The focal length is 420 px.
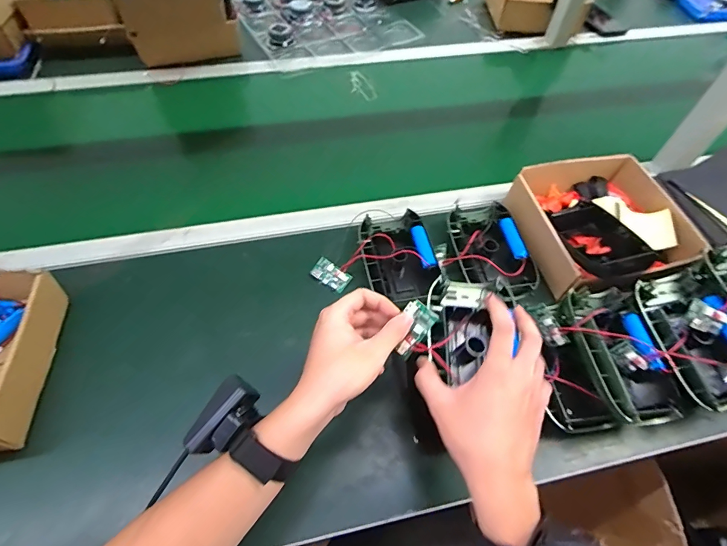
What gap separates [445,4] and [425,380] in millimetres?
1054

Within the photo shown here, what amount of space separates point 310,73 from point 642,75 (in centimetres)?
87.5

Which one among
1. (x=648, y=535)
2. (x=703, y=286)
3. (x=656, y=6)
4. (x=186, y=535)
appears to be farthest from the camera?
(x=656, y=6)

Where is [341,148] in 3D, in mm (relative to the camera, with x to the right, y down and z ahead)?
(-44, -245, 822)

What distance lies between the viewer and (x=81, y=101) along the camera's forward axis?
964 millimetres

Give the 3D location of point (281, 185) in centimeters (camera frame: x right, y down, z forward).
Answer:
(-16.8, -17.9, 85.5)

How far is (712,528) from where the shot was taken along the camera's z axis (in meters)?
1.018

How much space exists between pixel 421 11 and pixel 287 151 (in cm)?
55.4

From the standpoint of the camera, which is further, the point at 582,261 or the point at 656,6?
the point at 656,6

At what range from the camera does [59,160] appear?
0.749m

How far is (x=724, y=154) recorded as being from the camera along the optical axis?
0.752m

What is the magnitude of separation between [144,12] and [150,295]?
57.6cm

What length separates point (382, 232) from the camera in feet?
1.985

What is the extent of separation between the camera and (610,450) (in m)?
0.483

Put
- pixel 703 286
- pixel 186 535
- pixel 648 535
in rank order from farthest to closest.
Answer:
pixel 648 535 > pixel 703 286 > pixel 186 535

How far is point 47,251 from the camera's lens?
596 millimetres

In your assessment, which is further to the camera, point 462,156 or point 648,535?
point 462,156

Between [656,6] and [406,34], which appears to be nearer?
[406,34]

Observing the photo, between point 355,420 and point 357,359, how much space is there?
160 millimetres

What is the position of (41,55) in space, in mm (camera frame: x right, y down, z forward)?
(-669, -451, 864)

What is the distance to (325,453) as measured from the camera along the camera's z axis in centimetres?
48.9

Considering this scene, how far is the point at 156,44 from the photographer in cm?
84.7

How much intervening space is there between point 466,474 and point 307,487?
0.680 ft
